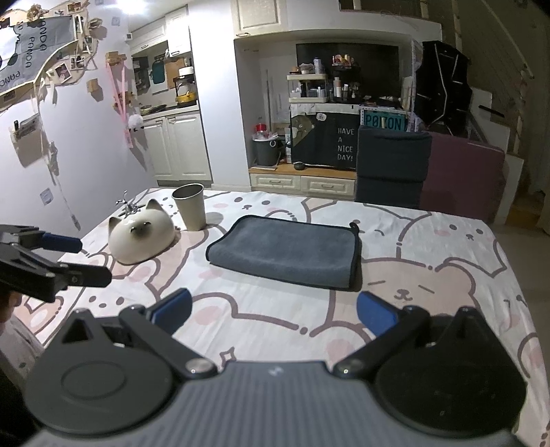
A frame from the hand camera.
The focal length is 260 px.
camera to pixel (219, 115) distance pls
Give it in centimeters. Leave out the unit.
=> 214.3
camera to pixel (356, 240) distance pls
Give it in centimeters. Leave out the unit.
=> 53.5
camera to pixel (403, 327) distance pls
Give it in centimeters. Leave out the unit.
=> 7.3
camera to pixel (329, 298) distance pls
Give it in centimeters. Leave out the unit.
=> 43.0
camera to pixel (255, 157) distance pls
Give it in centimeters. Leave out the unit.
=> 243.4
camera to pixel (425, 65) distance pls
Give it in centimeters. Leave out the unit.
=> 132.9
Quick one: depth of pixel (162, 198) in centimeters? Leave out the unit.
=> 83.0
